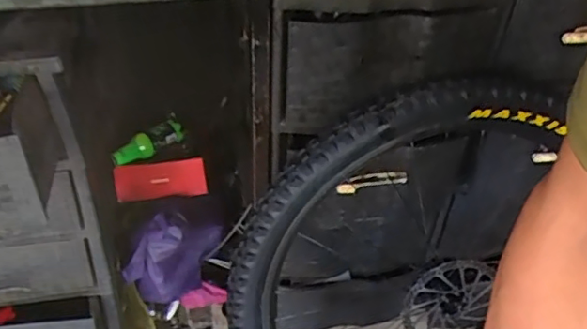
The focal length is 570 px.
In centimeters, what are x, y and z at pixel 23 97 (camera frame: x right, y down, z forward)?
(-36.9, -9.1, 76.6)

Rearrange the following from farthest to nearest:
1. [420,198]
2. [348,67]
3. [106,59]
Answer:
[106,59], [420,198], [348,67]

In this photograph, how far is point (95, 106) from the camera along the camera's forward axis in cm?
129.0

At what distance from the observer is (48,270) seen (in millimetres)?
962

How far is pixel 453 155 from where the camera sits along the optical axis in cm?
93.2

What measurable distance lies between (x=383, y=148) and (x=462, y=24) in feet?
0.68

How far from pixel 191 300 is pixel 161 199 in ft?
0.88

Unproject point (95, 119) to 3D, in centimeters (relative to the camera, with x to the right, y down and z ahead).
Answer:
(-47.4, -10.8, 134.7)

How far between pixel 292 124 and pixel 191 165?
1.282 feet

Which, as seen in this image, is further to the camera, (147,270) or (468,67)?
(147,270)

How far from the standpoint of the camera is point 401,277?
119.8cm

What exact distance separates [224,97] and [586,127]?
1095 millimetres

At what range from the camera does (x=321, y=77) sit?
2.709 feet

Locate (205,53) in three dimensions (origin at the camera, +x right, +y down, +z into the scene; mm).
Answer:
(-182, -229, 1166)

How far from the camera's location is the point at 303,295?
116.1 centimetres

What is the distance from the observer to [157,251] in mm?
1103

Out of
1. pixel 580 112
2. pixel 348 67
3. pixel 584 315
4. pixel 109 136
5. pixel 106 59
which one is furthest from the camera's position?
pixel 109 136

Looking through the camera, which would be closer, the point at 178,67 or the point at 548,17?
the point at 548,17

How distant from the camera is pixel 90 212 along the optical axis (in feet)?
3.02

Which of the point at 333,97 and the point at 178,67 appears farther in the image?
the point at 178,67

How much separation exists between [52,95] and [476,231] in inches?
32.38

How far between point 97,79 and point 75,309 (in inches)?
18.42

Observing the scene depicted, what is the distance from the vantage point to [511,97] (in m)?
0.82
